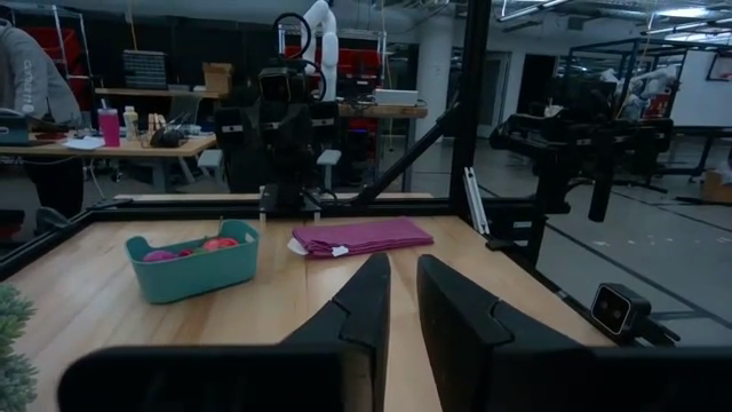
The teal tupperware sits 404mm from the gripper's fingertips.
